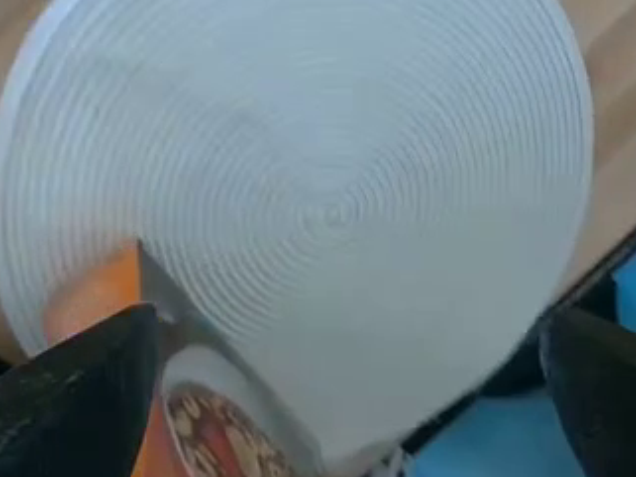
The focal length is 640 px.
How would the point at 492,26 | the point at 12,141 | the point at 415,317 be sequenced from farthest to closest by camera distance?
the point at 415,317
the point at 492,26
the point at 12,141

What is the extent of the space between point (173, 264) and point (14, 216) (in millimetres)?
89

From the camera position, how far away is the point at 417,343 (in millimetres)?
442

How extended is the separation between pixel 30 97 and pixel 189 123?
0.265 feet

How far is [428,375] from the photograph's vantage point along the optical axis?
17.98 inches

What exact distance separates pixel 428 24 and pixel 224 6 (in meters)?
0.12

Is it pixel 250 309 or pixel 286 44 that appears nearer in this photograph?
pixel 286 44

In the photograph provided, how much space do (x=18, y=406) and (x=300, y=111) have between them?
0.30 meters

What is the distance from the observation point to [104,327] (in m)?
0.10

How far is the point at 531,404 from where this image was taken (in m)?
0.91

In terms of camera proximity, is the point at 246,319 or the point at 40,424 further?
the point at 246,319

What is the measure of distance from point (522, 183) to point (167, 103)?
0.23m

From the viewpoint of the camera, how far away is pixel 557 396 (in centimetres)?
10.4

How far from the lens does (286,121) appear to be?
360mm

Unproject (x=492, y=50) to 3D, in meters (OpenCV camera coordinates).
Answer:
(0.102, -0.110, 0.376)

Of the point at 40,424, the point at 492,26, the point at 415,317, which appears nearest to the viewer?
the point at 40,424

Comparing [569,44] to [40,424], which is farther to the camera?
[569,44]

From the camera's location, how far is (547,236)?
44.2cm

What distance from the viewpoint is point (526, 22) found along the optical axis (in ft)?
1.23

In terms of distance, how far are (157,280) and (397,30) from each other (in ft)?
0.62

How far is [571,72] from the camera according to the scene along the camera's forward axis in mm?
398

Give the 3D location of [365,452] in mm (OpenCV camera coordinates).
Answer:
(33, 153, 466)

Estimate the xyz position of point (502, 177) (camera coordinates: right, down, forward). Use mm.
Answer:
(117, -39, 412)
